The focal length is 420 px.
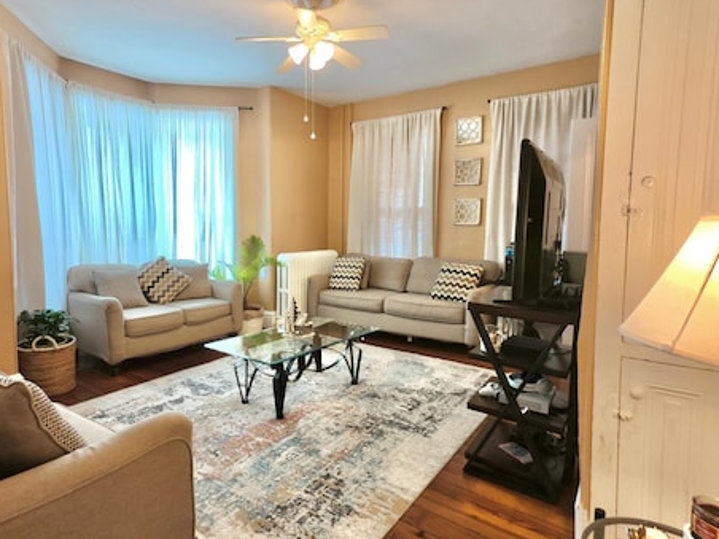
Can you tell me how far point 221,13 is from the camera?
2.79 m

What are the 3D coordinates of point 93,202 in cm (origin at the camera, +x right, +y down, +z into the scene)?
(-257, -65, 376)

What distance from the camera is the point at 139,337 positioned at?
127 inches

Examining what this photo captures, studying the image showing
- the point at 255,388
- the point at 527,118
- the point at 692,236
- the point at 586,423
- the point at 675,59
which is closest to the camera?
the point at 692,236

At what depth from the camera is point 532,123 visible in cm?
426

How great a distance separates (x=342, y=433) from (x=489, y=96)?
12.3 feet

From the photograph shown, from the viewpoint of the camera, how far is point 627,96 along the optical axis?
1.49m

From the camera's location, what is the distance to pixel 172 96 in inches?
174

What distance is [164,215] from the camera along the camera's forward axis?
4399 mm

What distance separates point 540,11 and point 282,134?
2.84 m

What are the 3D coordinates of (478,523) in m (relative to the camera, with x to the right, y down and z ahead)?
(0.46, 1.03, 1.82)

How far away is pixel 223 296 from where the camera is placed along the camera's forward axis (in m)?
4.13

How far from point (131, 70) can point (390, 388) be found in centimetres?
385

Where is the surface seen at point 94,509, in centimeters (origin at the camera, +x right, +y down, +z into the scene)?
(-65, 59, 98)

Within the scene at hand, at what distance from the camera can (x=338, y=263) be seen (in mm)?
5044

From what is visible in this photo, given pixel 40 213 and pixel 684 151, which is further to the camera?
pixel 40 213

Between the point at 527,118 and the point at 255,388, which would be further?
the point at 527,118

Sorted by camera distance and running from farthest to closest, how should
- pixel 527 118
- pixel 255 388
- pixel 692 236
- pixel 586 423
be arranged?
1. pixel 527 118
2. pixel 255 388
3. pixel 586 423
4. pixel 692 236

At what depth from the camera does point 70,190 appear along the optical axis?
11.5 ft

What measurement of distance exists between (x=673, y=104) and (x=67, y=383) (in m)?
3.62

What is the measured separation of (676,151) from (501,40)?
2.57m

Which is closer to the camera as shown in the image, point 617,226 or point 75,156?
point 617,226

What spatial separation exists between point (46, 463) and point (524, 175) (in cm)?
182
